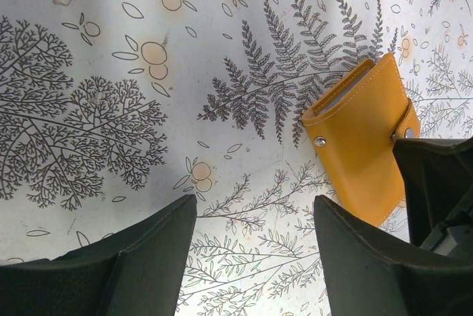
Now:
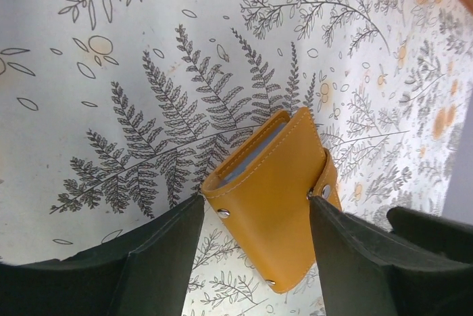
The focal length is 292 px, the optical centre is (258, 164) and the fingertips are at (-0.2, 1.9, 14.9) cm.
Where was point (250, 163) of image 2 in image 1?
[340, 100]
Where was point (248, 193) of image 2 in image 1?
[337, 128]
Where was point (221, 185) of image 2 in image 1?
[316, 116]
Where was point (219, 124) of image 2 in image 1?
[316, 65]
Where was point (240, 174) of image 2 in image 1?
[331, 107]
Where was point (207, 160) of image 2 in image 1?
[306, 95]
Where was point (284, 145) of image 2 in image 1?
[369, 87]
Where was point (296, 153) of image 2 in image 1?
[381, 97]
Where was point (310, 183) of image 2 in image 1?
[393, 126]
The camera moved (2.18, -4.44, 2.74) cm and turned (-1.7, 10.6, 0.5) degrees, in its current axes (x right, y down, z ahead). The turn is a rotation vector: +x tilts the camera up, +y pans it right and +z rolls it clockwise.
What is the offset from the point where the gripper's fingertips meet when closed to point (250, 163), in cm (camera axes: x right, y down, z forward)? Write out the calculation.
In image 1: (340, 100)
Lens distortion: small
Without the rotation = (340, 100) rotated by (1.7, -10.6, -0.5) degrees = (284, 93)
Disparity in y = 93 − 163 = -70 px
Pixels from centre = 93 − 164 = -71 px
Depth = (focal length × move down − pixels from centre × move ahead) ÷ disparity = (292 × (-4.44) − (-71) × 2.74) ÷ (-70) = (-1296.48 − (-194.54)) ÷ (-70) = -1101.94 ÷ (-70) = 15.7 cm
Right of the camera = (x − centre x) × depth ÷ focal length = (250 − 258) × 15.7 ÷ 292 = -0.4 cm
Down from the camera = (y − centre y) × depth ÷ focal length = (163 − 164) × 15.7 ÷ 292 = -0.1 cm
Offset = (right, down, depth) − fingertips = (-0.4, -0.1, 15.7) − (-0.2, 1.9, 14.9) = (-0.2, -2.0, 0.8) cm
Between the fingers? no
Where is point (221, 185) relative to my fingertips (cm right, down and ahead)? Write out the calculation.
In image 1: (316, 116)
Lens distortion: small
Without the rotation = (316, 116) rotated by (1.7, -10.6, -0.5) degrees = (261, 108)
Disparity in y = 108 − 185 = -77 px
Pixels from centre = 108 − 164 = -56 px
Depth = (focal length × move down − pixels from centre × move ahead) ÷ disparity = (292 × (-4.44) − (-56) × 2.74) ÷ (-77) = (-1296.48 − (-153.44)) ÷ (-77) = -1143.04 ÷ (-77) = 14.8 cm
Right of the camera = (x − centre x) × depth ÷ focal length = (221 − 258) × 14.8 ÷ 292 = -1.9 cm
Down from the camera = (y − centre y) × depth ÷ focal length = (185 − 164) × 14.8 ÷ 292 = 1.1 cm
Offset = (right, down, depth) − fingertips = (-1.9, 1.1, 14.8) − (-0.2, 1.9, 14.9) = (-1.7, -0.8, -0.1) cm
Between the fingers? maybe
